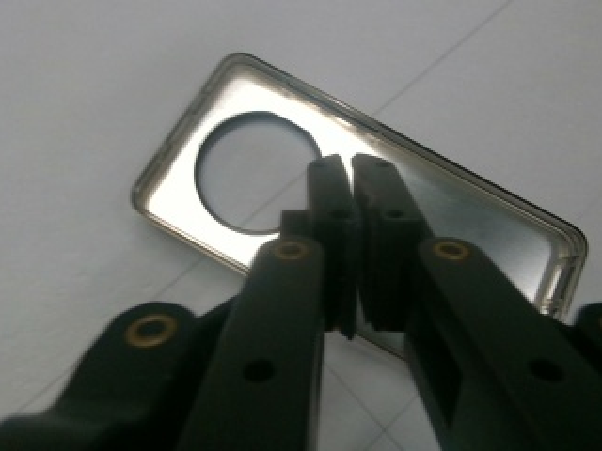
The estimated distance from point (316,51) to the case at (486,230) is 10.8 cm.
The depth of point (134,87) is 17.8 cm.
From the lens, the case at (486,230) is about 16.5 cm away.
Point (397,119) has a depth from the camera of 17.7 cm.
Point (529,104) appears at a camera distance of 17.9 cm.
